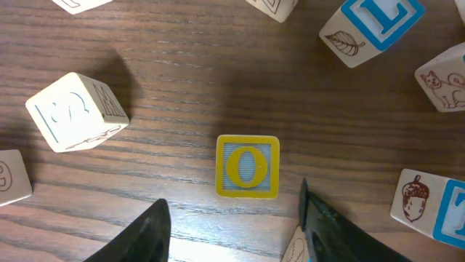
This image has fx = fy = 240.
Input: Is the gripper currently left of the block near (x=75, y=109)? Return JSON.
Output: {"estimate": false}
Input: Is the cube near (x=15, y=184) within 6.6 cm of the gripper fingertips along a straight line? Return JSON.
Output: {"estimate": false}
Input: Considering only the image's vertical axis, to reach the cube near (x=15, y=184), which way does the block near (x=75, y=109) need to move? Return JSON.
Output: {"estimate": "down"}
